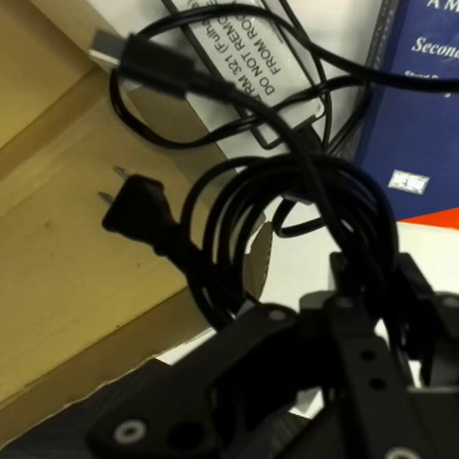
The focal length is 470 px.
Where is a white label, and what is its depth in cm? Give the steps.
Pixel: (408, 182)
Opposite edges: (391, 178), (426, 186)
Span in the image = √((426 − 391)² + (186 − 178)²) = 36 px
True span ≈ 2.5 cm
Depth = focal length × true span ÷ span in the image = 470 × 2.5 ÷ 36 = 32.6 cm
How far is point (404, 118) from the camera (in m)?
0.291
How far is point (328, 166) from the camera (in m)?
0.159
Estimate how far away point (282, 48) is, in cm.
29.8
